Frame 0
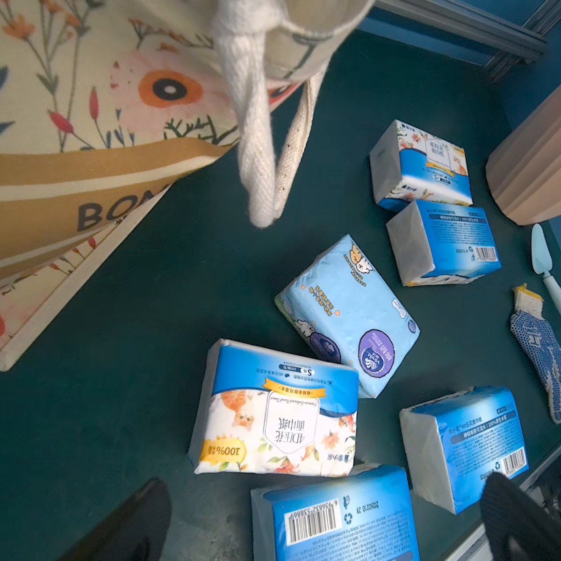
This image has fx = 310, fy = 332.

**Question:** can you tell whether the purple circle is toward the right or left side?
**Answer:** right

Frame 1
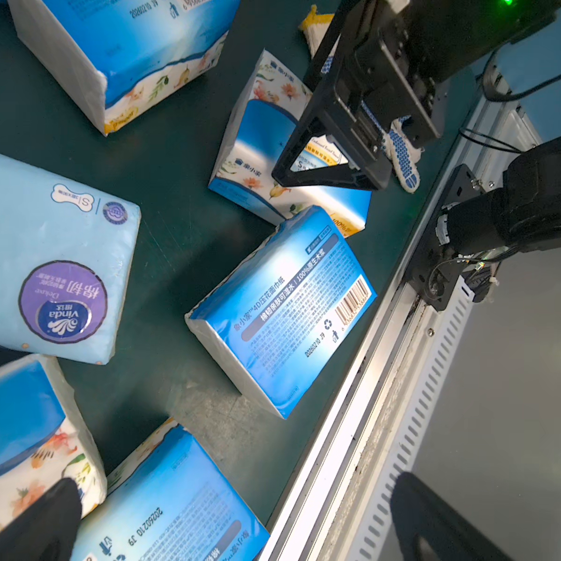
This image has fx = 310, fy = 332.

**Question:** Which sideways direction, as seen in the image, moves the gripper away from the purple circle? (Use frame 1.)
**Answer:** right

